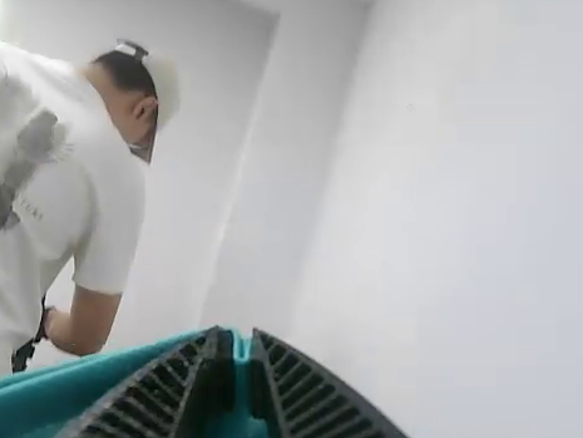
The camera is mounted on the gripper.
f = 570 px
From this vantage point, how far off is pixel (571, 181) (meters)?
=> 0.568 meters
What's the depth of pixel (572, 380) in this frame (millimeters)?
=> 491 millimeters
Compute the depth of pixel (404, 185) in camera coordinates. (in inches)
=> 37.8 inches
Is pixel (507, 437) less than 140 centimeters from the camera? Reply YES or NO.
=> YES
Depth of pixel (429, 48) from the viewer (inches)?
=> 40.2 inches
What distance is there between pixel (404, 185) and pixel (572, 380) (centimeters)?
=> 51.0 centimeters
